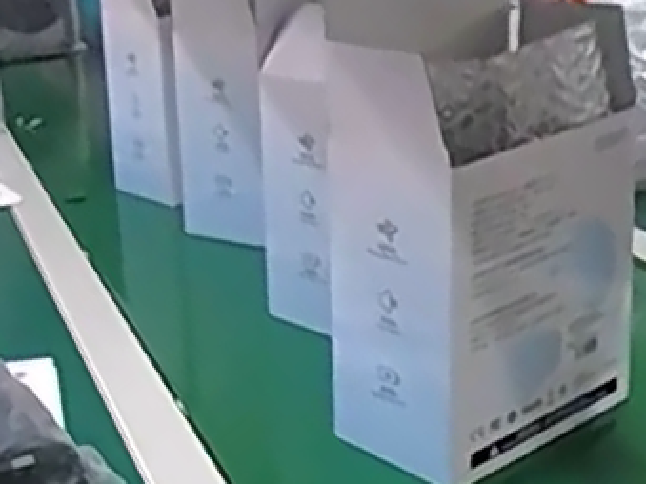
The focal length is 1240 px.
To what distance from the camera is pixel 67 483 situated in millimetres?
632

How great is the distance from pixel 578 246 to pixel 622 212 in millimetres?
54

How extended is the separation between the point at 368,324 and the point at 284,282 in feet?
0.818

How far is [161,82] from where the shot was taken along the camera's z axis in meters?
1.218

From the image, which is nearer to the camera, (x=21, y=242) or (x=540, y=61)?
(x=540, y=61)

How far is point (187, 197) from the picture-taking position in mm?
1163

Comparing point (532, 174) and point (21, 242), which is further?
point (21, 242)

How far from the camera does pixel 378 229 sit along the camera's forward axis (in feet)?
2.230

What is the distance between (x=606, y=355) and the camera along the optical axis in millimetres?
761

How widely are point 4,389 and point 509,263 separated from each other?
0.913ft

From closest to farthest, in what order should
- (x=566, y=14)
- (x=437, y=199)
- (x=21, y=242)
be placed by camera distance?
(x=437, y=199) → (x=566, y=14) → (x=21, y=242)

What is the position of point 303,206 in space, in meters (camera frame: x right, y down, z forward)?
(-0.014, -0.025, 0.884)

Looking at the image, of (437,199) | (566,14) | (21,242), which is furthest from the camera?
(21,242)

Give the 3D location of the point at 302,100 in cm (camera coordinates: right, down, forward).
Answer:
(-1.5, -10.0, 86.8)

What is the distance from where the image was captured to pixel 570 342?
0.730 m

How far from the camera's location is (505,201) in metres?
0.655

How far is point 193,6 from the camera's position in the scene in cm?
107.8

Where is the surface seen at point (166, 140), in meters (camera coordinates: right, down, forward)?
(-0.158, -0.103, 1.244)

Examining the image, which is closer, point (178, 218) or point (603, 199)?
point (603, 199)

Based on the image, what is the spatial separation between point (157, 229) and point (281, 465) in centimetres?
42.5

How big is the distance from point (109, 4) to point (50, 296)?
355 mm

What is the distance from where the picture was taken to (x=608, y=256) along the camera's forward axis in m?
0.746

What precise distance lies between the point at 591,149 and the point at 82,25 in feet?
5.444
